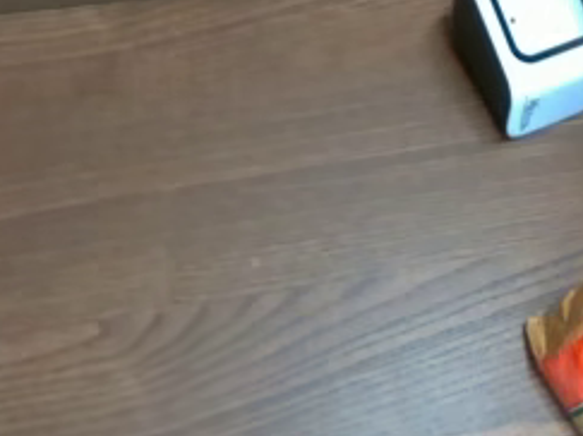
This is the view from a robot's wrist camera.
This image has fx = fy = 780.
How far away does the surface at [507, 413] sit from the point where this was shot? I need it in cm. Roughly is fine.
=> 50 cm
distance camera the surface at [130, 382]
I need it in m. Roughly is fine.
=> 0.52 m
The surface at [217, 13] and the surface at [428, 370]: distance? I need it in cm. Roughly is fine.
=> 32 cm
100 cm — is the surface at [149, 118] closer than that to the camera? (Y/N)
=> Y
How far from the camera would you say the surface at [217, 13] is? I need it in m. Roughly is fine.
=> 0.64 m
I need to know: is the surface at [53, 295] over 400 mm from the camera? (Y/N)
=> Y
